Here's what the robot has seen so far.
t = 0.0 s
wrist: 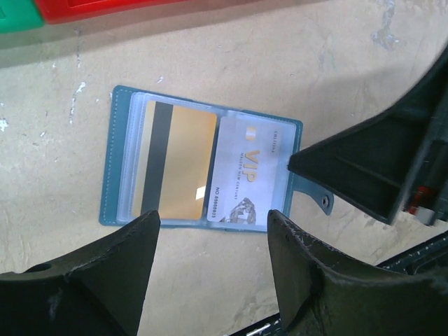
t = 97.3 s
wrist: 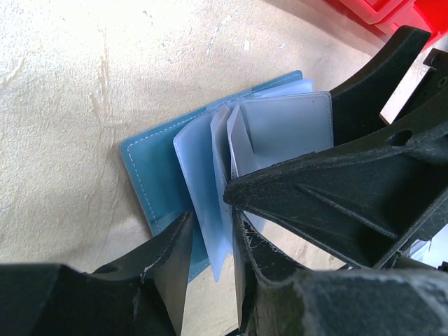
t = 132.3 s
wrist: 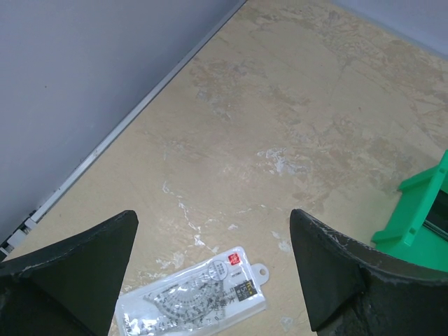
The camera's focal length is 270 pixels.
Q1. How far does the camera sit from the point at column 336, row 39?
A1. Roughly 491 millimeters.

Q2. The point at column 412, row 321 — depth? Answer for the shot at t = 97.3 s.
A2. Roughly 29 millimeters.

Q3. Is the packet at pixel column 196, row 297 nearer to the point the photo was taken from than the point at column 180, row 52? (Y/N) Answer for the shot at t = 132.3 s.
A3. Y.

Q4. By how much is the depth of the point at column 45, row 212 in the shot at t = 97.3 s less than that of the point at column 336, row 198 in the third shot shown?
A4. 262 millimeters.

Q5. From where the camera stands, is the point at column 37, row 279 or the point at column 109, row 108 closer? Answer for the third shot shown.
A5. The point at column 37, row 279.

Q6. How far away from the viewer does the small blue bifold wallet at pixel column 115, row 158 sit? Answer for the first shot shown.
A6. Roughly 199 millimeters.

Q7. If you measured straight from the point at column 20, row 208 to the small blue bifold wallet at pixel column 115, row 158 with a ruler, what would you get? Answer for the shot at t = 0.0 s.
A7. Roughly 72 millimeters.

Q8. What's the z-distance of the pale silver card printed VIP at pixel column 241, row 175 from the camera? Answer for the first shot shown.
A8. Roughly 225 millimeters.

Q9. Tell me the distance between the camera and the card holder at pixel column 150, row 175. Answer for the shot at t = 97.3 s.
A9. Roughly 149 millimeters.

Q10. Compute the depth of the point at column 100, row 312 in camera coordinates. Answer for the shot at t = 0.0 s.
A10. Roughly 76 millimeters.

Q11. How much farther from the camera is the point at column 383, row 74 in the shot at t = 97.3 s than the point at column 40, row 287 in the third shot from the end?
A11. 105 millimeters.

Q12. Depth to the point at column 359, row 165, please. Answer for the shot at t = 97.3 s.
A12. Roughly 115 millimeters.

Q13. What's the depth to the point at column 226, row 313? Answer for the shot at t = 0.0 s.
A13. Roughly 253 millimeters.

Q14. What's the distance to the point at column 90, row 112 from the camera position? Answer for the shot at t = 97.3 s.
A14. Roughly 130 millimeters.

